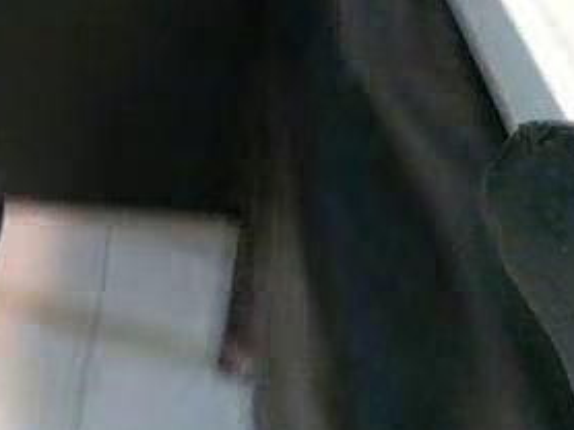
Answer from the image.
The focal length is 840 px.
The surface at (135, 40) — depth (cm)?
The camera is 85.9 centimetres from the surface at (135, 40).
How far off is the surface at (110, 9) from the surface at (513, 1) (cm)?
roughly 50.7 centimetres
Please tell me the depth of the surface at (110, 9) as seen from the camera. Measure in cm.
Around 83.4 centimetres.
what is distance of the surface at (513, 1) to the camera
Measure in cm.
43.2 centimetres or so.
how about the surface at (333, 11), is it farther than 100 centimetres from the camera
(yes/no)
No.
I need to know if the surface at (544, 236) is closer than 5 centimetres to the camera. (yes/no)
No.
